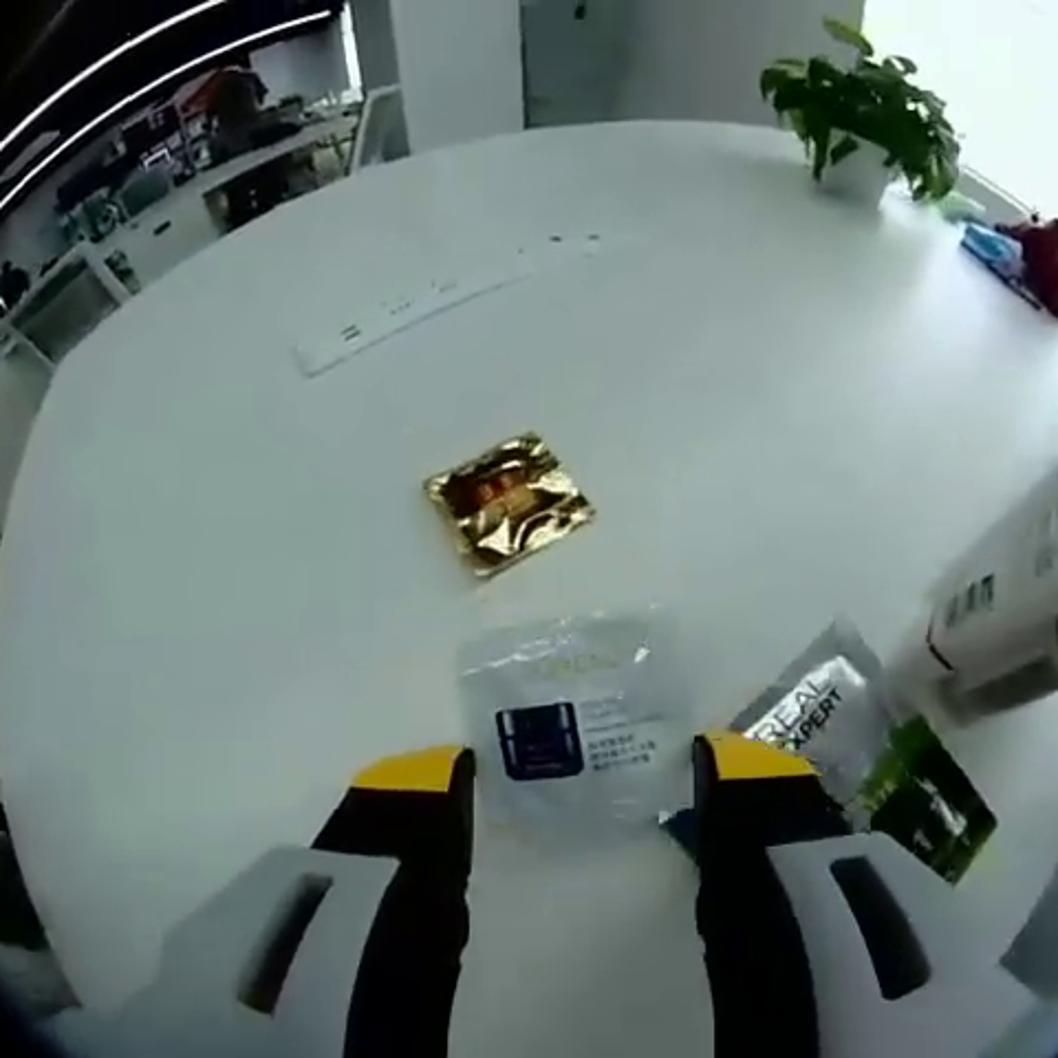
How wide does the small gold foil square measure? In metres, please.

approx. 0.059 metres

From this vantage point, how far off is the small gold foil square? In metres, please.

approx. 0.218 metres

